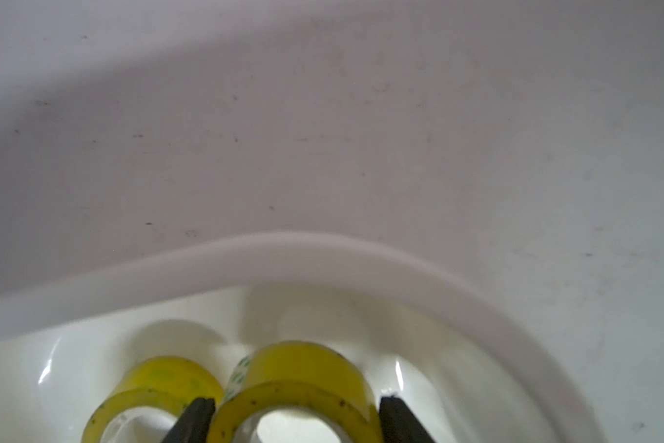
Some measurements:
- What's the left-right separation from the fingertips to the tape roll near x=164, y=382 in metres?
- My estimate is 0.042 m left.
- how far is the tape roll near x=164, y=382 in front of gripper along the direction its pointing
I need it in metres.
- 0.011 m or so.
